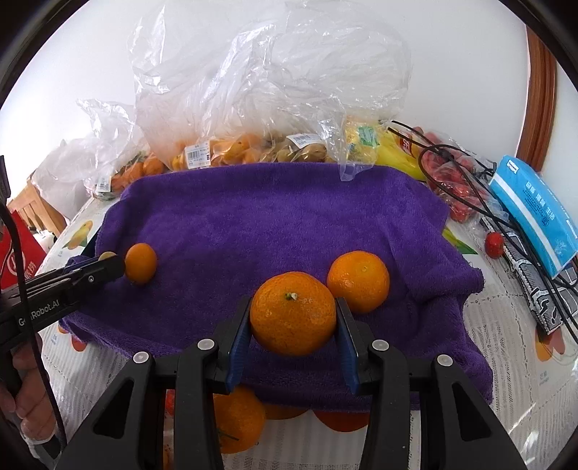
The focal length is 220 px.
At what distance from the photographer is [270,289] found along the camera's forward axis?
0.331ft

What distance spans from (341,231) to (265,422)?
0.536ft

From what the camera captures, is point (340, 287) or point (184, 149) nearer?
point (340, 287)

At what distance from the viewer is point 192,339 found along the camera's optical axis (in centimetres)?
13.5

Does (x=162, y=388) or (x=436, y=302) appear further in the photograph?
(x=436, y=302)

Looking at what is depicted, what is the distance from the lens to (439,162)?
0.224 metres

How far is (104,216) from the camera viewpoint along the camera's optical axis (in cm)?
19.4

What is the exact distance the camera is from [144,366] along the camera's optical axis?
0.058 m

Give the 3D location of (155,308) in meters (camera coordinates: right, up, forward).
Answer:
(-0.113, -0.051, 0.152)

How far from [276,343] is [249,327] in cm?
1.6

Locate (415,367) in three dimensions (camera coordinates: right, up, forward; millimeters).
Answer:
(46, -46, 66)

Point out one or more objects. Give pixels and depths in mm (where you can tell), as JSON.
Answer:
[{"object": "small orange", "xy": [141, 262], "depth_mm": 159}, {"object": "red-fruit pack", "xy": [455, 181], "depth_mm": 206}, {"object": "blue tissue pack", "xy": [538, 213]}, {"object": "mandarin", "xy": [293, 313], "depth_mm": 91}]

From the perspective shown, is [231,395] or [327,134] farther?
[327,134]

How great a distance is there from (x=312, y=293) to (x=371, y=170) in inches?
6.63

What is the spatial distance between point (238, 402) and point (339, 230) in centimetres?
16.0

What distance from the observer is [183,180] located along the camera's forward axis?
0.242 m

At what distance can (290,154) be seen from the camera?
0.874 ft

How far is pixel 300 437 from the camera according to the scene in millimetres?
93
